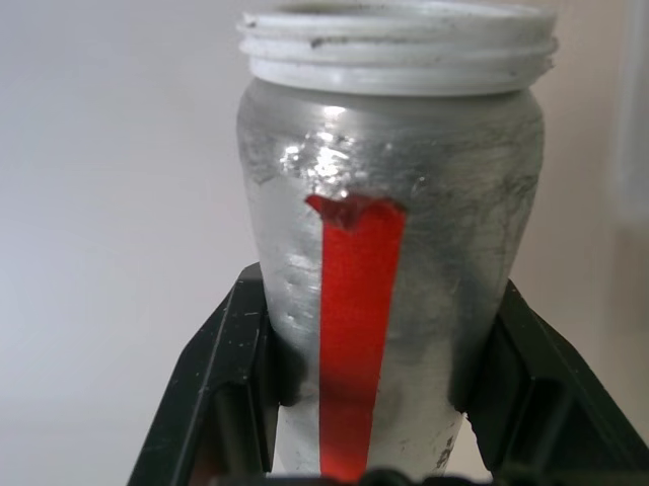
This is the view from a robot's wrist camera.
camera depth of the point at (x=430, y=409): 7.1 centimeters
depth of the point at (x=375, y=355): 6.1 centimeters
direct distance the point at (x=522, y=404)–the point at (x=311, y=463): 4.5 centimeters
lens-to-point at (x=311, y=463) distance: 8.3 centimeters
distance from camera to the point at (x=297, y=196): 5.5 centimeters
